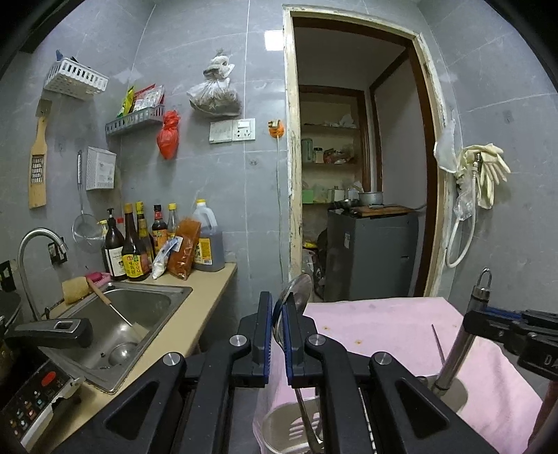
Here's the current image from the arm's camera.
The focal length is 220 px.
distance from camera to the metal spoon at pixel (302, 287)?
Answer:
127 millimetres
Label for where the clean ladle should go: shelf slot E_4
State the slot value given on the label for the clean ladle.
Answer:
E_4
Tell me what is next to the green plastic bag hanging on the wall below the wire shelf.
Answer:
The bag hanging there is red, not green.
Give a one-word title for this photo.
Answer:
Kitchen
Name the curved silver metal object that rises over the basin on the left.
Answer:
a faucet
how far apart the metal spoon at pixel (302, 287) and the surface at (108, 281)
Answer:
776 millimetres
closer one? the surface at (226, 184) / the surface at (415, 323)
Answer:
The surface at (415, 323)
